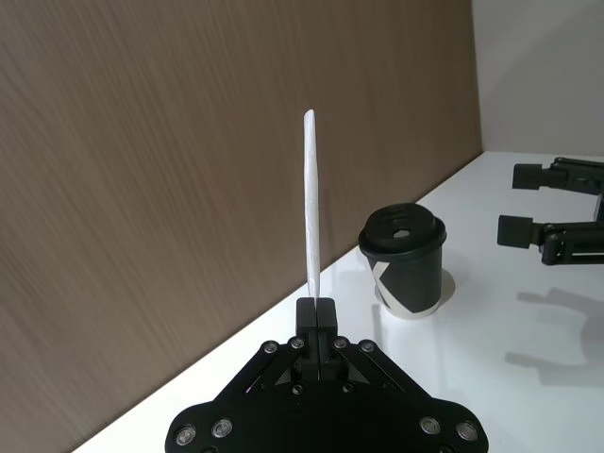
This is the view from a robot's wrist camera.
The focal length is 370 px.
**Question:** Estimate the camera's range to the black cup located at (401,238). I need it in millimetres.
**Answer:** 358mm

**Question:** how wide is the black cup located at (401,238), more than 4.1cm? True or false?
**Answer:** True

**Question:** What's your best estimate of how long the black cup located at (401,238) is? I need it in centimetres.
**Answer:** 12.0cm

